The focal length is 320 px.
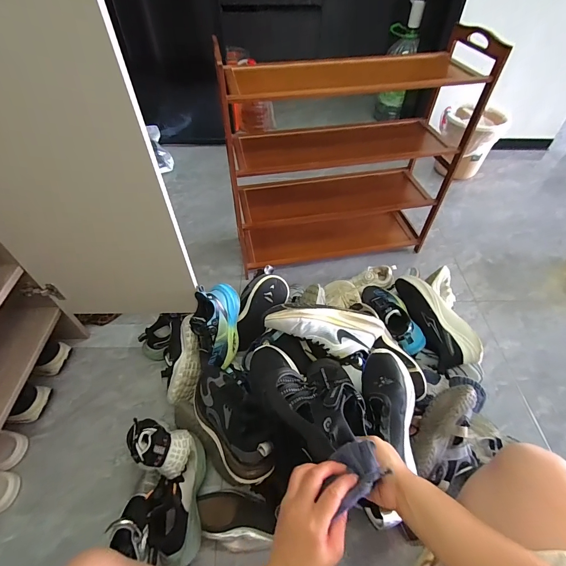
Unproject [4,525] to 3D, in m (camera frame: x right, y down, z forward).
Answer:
(-0.587, 0.511, 0.674)

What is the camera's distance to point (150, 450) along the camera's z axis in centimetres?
62.8

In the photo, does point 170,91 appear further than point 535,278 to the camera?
Yes

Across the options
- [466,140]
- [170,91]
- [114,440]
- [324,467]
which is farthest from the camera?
[170,91]

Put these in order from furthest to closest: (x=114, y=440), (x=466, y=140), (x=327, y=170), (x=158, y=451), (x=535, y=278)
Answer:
(x=327, y=170), (x=535, y=278), (x=466, y=140), (x=114, y=440), (x=158, y=451)

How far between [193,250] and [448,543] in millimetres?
1031

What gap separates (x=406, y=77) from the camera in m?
0.85

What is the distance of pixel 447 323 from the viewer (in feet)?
2.58

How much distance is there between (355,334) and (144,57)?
254.6cm

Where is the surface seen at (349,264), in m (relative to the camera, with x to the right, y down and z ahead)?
(0.241, -0.067, 1.168)

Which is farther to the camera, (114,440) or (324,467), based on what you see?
(114,440)

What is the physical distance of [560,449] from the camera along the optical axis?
30.23 inches

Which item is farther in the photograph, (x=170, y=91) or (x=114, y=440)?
(x=170, y=91)

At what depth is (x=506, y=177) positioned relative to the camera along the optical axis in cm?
154.7

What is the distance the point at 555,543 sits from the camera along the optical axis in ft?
1.15

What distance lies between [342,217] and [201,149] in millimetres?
858

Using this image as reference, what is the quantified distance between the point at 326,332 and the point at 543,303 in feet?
2.78

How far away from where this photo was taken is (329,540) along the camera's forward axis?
342mm

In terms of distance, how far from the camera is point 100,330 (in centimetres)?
98.8

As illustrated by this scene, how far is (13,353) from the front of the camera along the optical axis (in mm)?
764

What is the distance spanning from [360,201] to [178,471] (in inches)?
38.36

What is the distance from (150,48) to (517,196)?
8.050 feet

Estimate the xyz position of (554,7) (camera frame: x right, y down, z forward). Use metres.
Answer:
(1.141, -1.155, 1.344)
